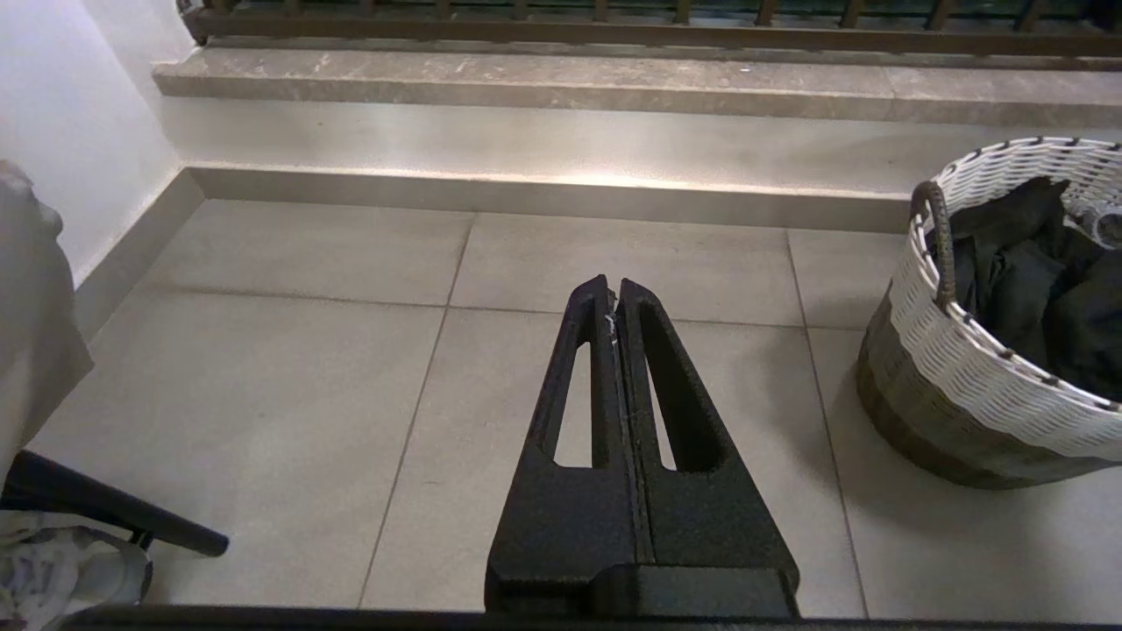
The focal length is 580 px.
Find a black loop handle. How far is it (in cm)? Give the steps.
Location: (929, 194)
Edge pixels: (921, 183), (954, 301)
Size in the image = sqrt((954 - 921)^2 + (301 - 183)^2) = 123 px
True size: about 12.0 cm
Distance = focal length * true size / size in the image = 580 * 12.0 / 123 = 56.6 cm
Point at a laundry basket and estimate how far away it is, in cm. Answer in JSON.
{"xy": [979, 417], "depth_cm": 58.6}
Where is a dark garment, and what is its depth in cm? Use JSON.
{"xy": [1038, 277], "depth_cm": 58.3}
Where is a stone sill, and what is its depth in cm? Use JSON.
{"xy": [687, 86], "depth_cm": 88.6}
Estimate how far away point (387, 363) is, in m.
0.906
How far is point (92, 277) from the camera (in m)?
0.940
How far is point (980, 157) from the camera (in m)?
0.668
